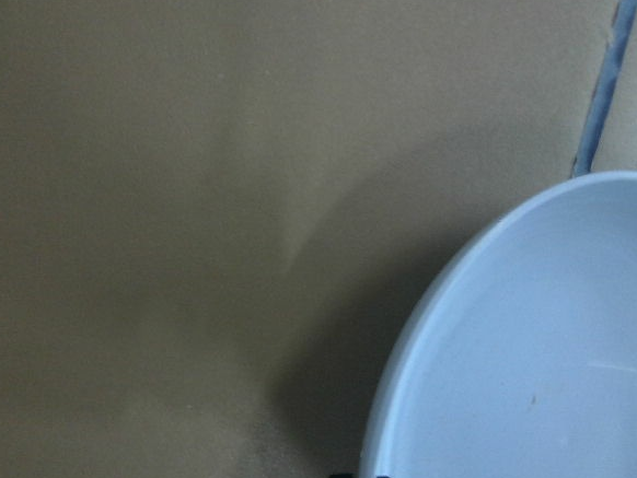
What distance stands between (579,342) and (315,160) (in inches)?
5.17

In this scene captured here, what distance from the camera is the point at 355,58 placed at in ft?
0.528

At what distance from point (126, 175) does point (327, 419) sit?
105 mm

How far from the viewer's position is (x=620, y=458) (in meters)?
0.213

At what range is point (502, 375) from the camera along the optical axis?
0.614ft

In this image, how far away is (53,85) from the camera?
0.439 feet

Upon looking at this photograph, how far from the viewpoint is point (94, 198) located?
14.2cm

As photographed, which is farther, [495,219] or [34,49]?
[495,219]

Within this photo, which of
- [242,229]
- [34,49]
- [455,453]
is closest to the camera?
[34,49]

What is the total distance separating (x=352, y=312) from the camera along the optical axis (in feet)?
0.575

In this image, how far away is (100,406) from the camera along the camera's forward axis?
152mm

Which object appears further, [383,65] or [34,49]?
[383,65]

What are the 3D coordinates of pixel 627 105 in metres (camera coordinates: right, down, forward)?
(0.125, -0.054, 0.204)

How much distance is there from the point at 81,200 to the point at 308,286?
7.2cm

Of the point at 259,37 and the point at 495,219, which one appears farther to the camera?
the point at 495,219

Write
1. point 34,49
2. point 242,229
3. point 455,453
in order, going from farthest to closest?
point 455,453, point 242,229, point 34,49

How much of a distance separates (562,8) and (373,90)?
83 mm

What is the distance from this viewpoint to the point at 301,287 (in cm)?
16.7

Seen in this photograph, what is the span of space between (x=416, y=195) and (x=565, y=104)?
7.2 centimetres

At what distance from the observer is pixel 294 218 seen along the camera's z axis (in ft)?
0.534

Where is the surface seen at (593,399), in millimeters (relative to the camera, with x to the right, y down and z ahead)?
(113, 66, 208)

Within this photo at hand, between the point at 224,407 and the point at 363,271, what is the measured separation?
63 mm

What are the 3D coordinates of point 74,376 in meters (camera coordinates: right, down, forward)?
(-0.070, 0.040, 0.148)
